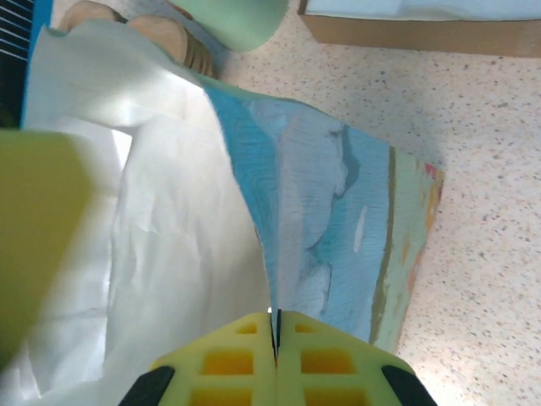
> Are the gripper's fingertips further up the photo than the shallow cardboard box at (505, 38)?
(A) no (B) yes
A
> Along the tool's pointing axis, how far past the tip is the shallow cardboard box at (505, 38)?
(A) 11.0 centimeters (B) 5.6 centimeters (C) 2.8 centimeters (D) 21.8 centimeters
D
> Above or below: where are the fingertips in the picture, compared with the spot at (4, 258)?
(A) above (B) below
B
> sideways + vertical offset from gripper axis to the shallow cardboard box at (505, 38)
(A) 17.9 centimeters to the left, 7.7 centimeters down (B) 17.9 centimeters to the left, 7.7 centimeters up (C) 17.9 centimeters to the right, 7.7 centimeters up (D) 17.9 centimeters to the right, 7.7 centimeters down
C
